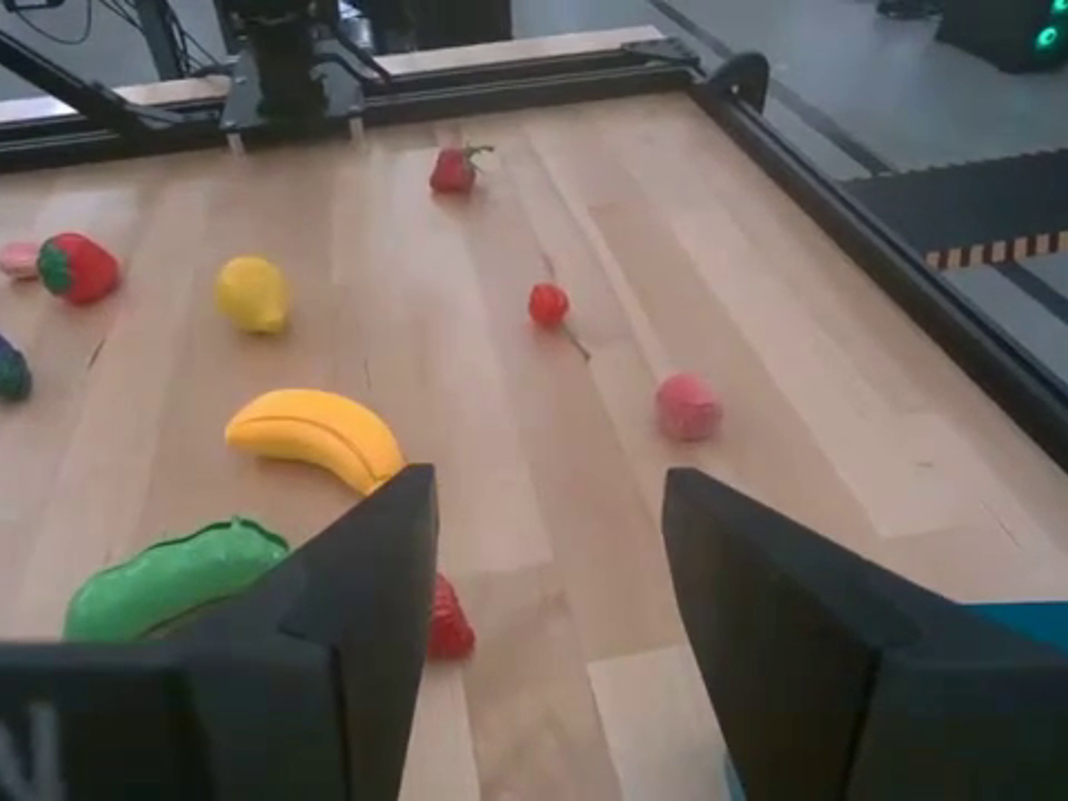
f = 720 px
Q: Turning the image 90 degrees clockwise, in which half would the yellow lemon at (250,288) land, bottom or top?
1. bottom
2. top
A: 2
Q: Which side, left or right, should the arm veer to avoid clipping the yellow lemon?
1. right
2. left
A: 1
